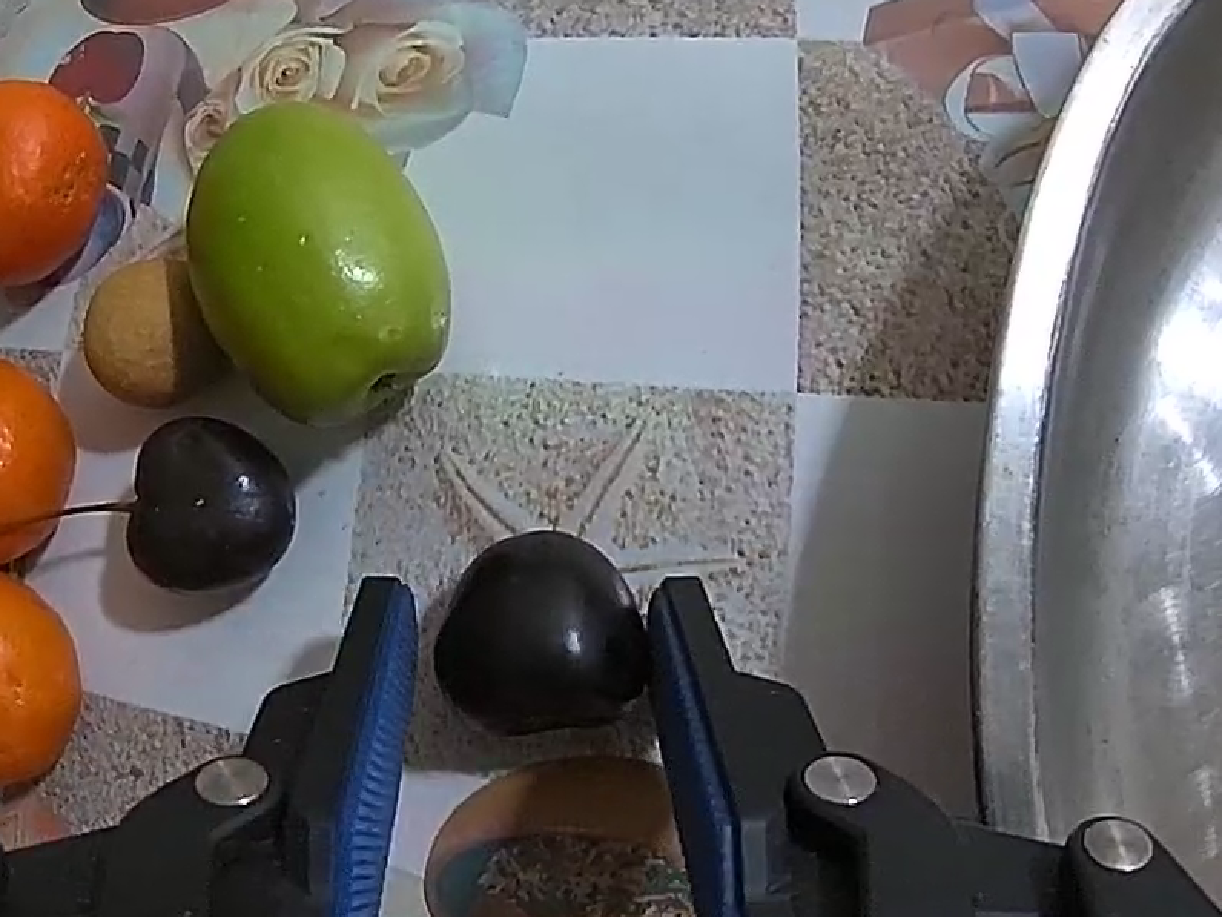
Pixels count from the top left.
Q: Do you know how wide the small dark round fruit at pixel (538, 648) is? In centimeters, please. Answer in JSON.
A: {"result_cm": 2.6}
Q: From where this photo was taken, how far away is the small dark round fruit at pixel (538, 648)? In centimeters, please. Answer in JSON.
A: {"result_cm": 11.2}
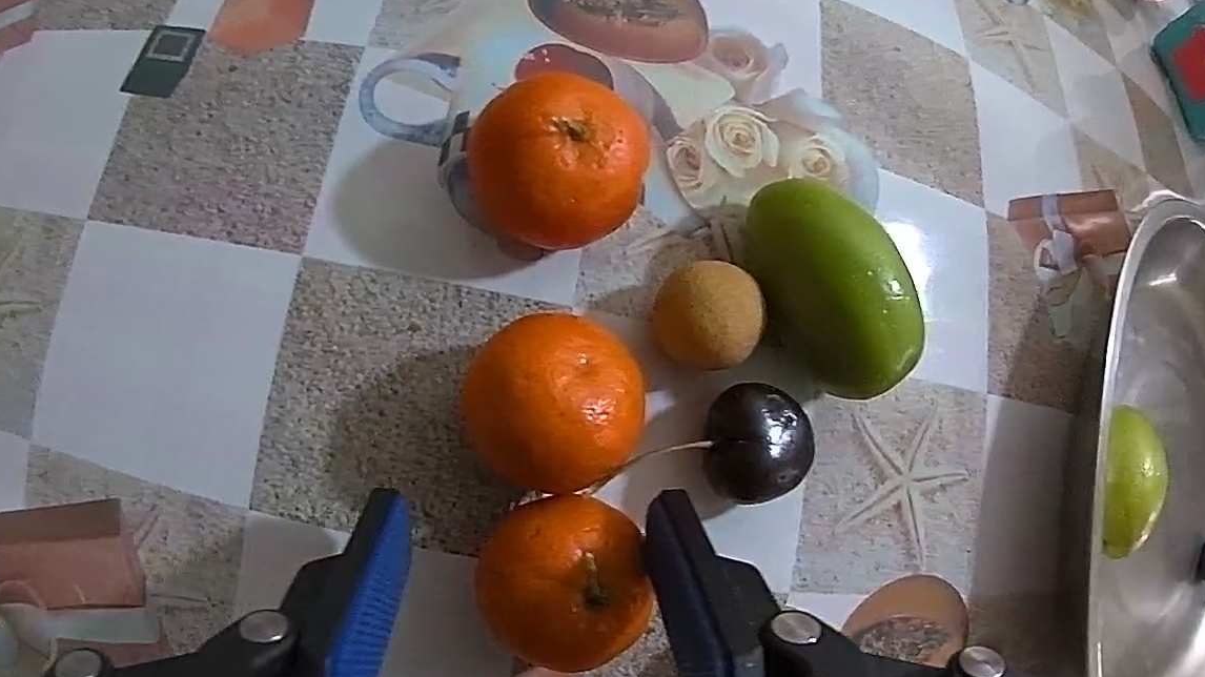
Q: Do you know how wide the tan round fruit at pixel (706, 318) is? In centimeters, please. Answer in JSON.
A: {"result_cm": 2.5}
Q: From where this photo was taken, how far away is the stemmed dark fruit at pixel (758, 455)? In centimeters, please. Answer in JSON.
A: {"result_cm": 12.9}
